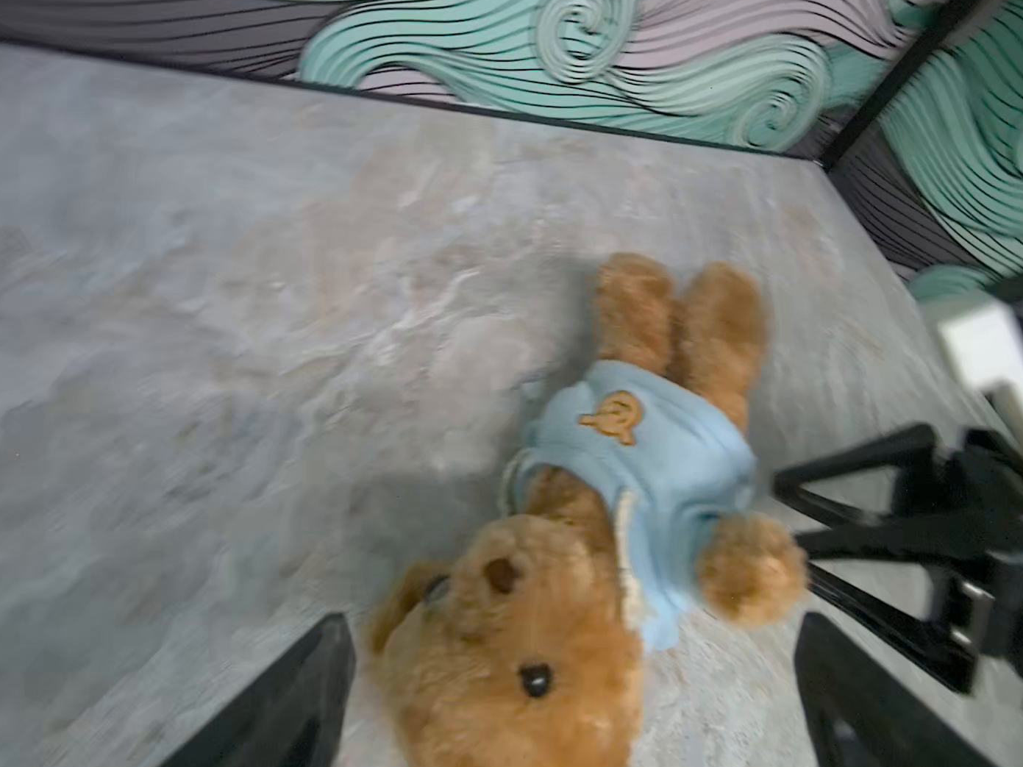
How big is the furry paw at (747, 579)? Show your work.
True size: about 4.4 cm
Edges: (725, 619), (780, 523)
Size in pixels = sqrt((780 - 725)^2 + (619 - 523)^2) = 111 px
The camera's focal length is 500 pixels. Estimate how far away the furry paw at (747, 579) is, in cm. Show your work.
Distance from the camera = focal length * true size / size in pixels = 500 * 4.4 / 111 = 19.8 cm
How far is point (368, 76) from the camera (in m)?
0.51
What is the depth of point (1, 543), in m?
0.23
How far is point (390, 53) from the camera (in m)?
0.50
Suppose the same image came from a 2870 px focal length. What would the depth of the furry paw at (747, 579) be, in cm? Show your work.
Distance from the camera = focal length * true size / size in pixels = 2870 * 4.4 / 111 = 113.8 cm
